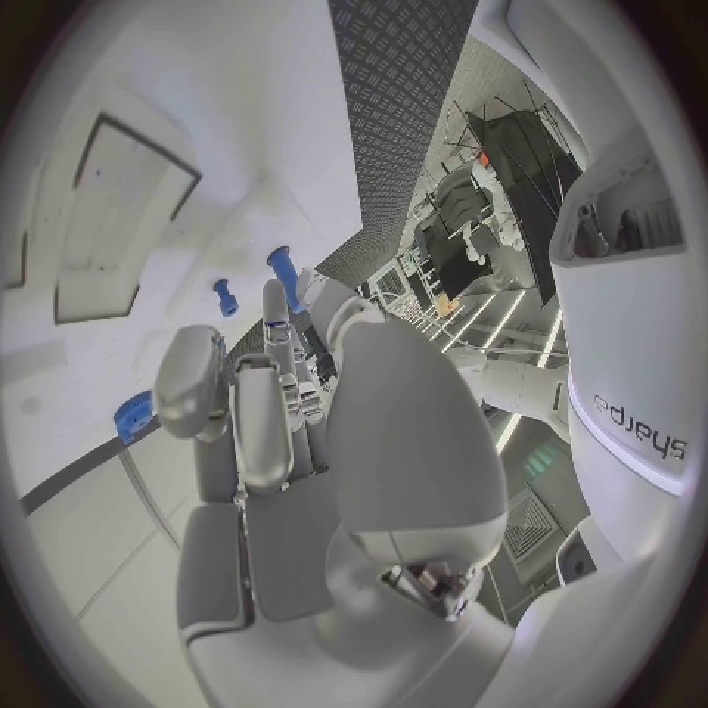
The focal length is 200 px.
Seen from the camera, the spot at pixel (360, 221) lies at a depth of 21.9 cm.
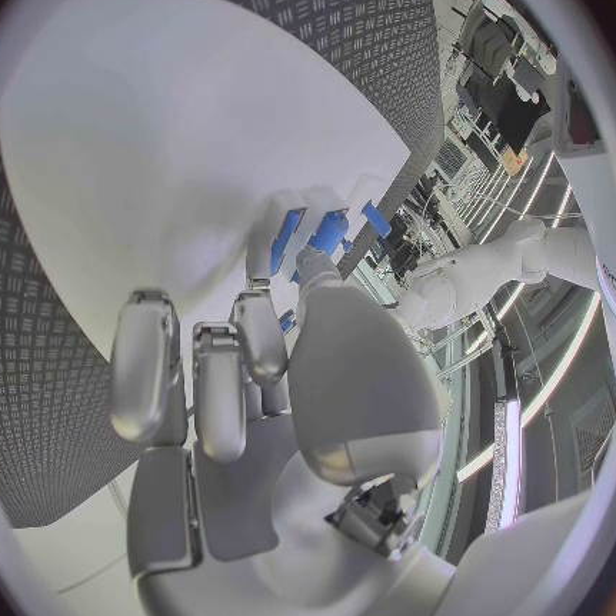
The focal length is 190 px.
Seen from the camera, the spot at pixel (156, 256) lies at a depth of 6.7 cm.
